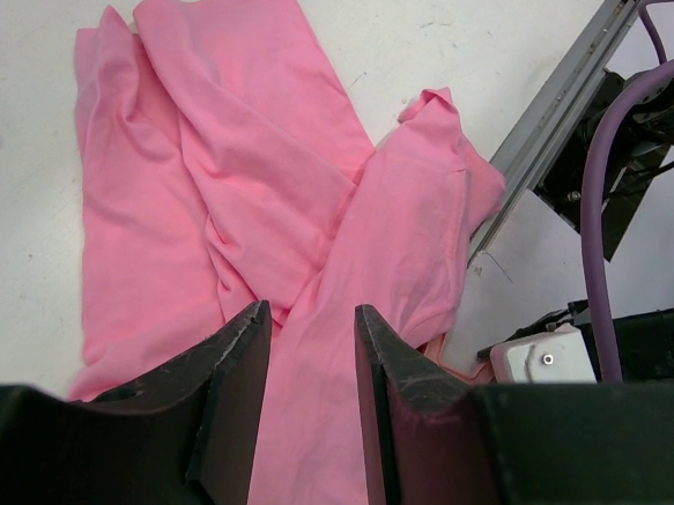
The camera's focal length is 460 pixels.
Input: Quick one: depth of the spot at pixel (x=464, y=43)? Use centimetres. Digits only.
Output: 50.2
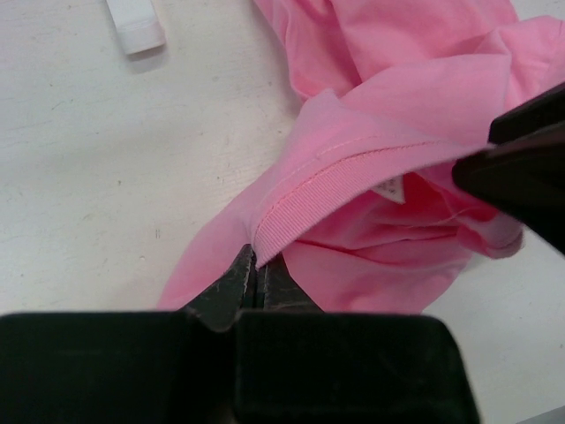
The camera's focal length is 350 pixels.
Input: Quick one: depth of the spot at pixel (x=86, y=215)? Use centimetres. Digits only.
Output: 24.0
